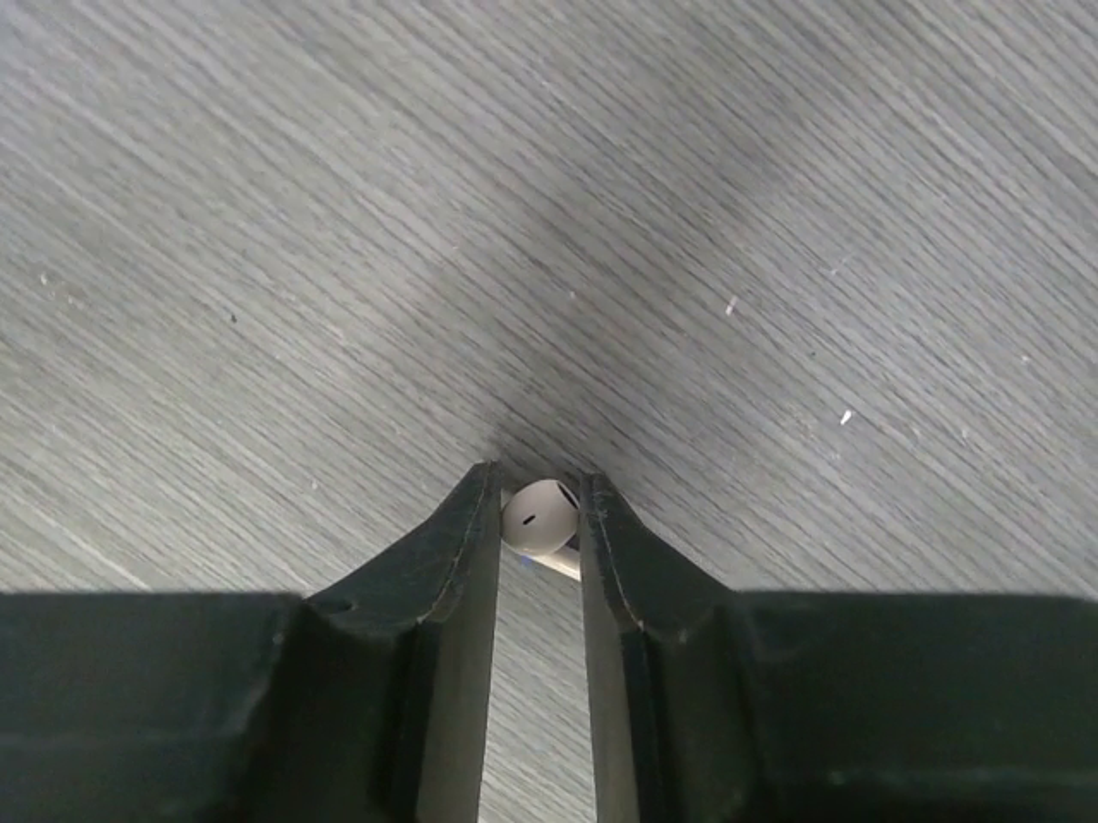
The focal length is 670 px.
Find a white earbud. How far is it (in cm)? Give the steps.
Pixel: (542, 513)
Endpoints: (539, 480), (539, 556)
Size in pixels = 556 - 480 = 76 px
Real size ≈ 1.7 cm
Distance from the camera = focal length × real size / size in pixels = 670 × 1.7 / 76 = 15.0 cm
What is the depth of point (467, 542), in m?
0.098
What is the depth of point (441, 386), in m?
0.148
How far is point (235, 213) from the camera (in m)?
0.142
